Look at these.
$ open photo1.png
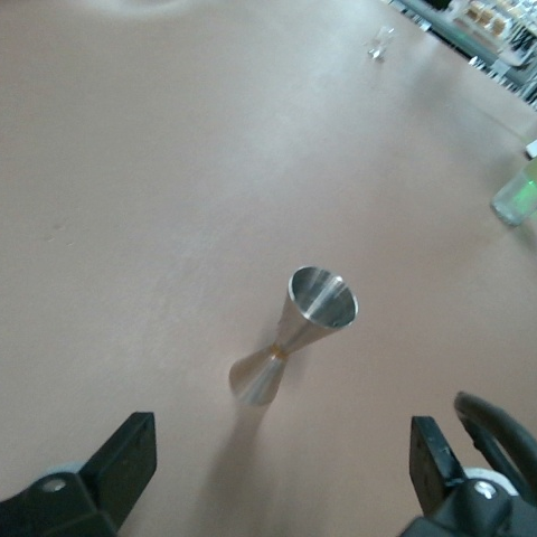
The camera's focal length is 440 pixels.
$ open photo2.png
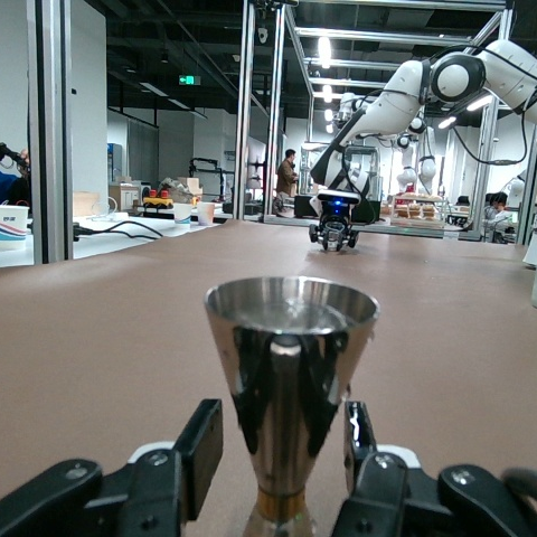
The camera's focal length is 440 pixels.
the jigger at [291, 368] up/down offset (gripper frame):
Up: 43 millimetres.
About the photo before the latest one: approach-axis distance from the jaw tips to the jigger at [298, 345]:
127 millimetres.
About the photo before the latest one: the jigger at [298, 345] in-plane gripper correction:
Right: 2 millimetres and up: 3 millimetres.
